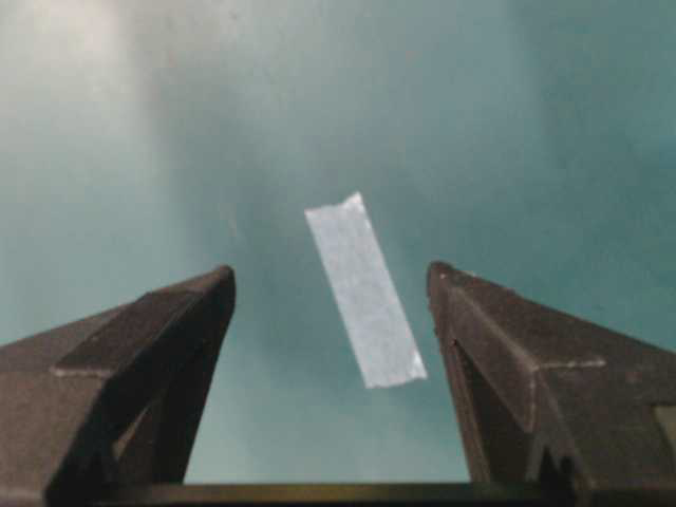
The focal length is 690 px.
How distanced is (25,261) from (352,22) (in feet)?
0.475

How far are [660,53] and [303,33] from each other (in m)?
0.113

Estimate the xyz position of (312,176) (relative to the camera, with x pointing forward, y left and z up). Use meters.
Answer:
(0.227, 0.007, 0.029)

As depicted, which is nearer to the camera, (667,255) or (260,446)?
(667,255)

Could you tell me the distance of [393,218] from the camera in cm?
21.9

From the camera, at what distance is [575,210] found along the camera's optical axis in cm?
20.4

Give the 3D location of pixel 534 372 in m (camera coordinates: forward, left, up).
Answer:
(0.091, -0.027, -0.014)

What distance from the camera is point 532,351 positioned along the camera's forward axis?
97mm

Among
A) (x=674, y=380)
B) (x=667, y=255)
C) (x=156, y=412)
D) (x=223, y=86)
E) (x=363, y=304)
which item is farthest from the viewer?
(x=223, y=86)

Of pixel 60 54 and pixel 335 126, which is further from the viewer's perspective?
pixel 60 54

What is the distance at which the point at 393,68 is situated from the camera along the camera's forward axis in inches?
8.85

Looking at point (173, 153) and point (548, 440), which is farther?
point (173, 153)

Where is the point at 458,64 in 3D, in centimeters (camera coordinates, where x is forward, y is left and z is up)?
(21.9, -4.0, 6.3)

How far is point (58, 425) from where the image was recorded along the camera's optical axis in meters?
0.080

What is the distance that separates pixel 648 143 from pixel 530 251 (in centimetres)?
4.6

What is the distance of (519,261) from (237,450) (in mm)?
107

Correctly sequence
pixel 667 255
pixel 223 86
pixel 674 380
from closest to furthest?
1. pixel 674 380
2. pixel 667 255
3. pixel 223 86

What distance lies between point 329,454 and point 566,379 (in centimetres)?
13.8

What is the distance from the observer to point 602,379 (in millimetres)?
87

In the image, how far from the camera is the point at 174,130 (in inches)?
9.55

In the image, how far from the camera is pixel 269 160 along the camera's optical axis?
0.232 meters

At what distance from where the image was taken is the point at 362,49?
228 millimetres

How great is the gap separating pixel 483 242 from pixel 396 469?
0.243 feet
